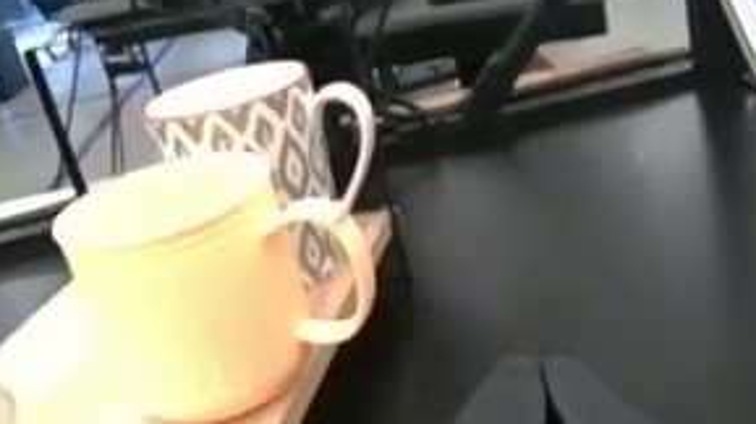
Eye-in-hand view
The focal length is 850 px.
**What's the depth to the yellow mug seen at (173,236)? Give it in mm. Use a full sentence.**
In this image, the depth of the yellow mug seen at (173,236) is roughly 300 mm.

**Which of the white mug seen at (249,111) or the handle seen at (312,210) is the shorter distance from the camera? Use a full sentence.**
Looking at the white mug seen at (249,111) and the handle seen at (312,210), what sits nearer the lens is the handle.

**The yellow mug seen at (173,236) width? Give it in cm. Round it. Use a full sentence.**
Side to side, the width of the yellow mug seen at (173,236) is about 11 cm.

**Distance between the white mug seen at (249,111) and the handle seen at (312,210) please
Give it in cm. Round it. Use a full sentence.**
A string stretched from the white mug seen at (249,111) to the handle seen at (312,210) would measure 10 cm.

